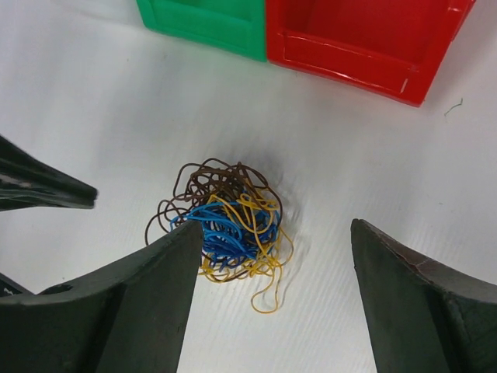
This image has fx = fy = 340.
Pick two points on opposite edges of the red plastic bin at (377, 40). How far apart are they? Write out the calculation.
Physical span: about 12.2 cm
Edges: (267, 52), (445, 52)
Span in pixels = 445 - 267 = 178 px
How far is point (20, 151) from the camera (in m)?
0.163
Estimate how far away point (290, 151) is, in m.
0.283
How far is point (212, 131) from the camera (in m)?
0.305
